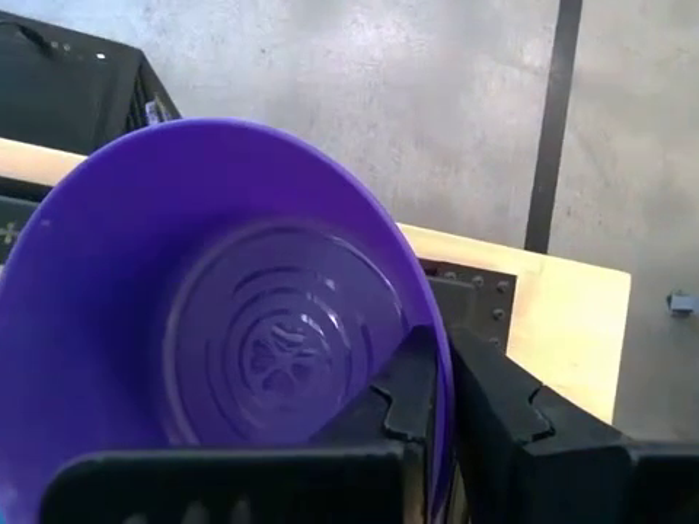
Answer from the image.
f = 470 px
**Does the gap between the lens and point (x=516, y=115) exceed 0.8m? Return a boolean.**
true

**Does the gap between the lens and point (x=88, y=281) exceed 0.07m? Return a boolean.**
true

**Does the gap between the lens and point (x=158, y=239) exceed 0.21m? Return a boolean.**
false

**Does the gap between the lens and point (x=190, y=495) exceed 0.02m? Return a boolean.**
true

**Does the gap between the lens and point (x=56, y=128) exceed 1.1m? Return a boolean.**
false

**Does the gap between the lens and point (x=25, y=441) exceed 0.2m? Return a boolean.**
false

